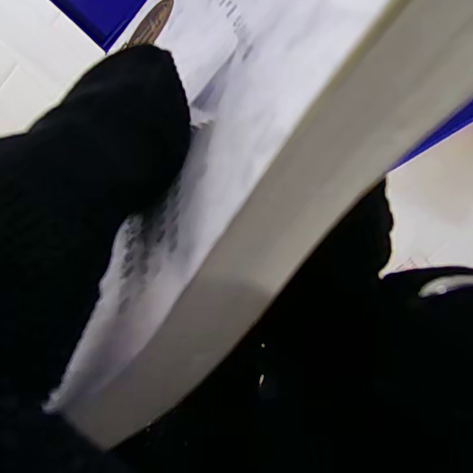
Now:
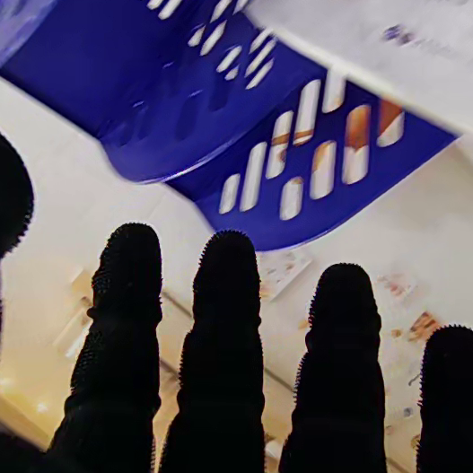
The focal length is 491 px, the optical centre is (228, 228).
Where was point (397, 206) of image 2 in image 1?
[423, 194]
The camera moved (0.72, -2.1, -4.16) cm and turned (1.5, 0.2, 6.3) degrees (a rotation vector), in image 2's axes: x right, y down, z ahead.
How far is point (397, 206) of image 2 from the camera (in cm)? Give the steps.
Same point in image 1: (423, 194)
Lens distortion: small
With the camera's turn undone = (423, 194) rotated by (-1.5, -0.2, -6.3) degrees = (416, 186)
Disparity in y = 186 - 206 = -20 px
Pixels from centre = 186 - 228 = -42 px
Depth = (focal length * move down - pixels from centre * move ahead) / disparity = (491 * (-2.1) - (-42) * (-4.16)) / (-20) = (-1031.1 - 174.72) / (-20) = -1205.82 / (-20) = 60.3 cm
